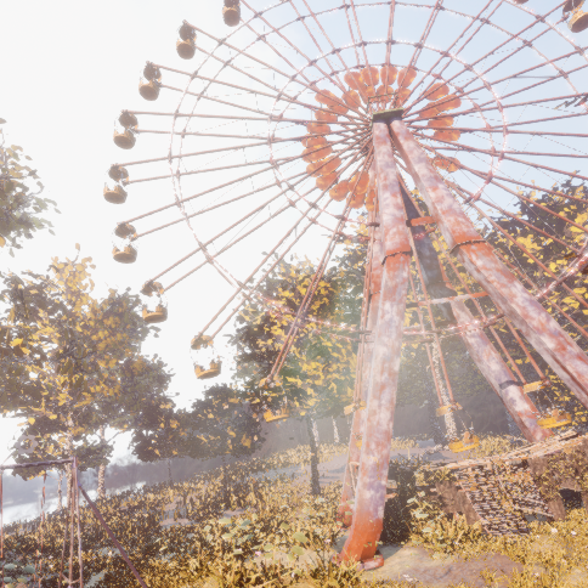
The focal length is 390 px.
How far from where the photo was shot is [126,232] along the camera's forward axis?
98.1 ft

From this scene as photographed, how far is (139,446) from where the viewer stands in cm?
4697

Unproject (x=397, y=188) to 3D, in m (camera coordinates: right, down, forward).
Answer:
(6.73, -6.77, 26.44)

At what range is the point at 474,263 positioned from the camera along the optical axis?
23.4 m

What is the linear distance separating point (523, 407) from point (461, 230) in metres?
12.8

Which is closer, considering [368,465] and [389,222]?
[368,465]

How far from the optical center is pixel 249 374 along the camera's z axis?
73.8 meters

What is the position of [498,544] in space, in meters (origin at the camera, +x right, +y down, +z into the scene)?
(8.33, 10.30, 15.66)

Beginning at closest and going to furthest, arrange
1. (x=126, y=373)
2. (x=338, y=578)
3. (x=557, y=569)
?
(x=338, y=578)
(x=557, y=569)
(x=126, y=373)

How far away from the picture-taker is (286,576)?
1488cm

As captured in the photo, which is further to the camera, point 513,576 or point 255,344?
point 255,344

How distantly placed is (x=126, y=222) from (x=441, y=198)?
2193 centimetres

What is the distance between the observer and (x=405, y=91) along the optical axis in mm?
34628

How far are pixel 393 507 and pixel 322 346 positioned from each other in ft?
77.5

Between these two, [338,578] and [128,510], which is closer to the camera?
[338,578]

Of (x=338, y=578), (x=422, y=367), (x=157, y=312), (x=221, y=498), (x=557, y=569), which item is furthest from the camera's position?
(x=422, y=367)

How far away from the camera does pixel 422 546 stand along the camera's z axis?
1772cm

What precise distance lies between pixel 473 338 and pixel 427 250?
23.6 ft

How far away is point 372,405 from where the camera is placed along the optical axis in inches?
780

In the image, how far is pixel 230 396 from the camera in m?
34.5

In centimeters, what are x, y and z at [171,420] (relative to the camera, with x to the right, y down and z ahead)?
(-1724, 1798, 5271)

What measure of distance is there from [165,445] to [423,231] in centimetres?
3812

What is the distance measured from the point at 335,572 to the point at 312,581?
941 millimetres
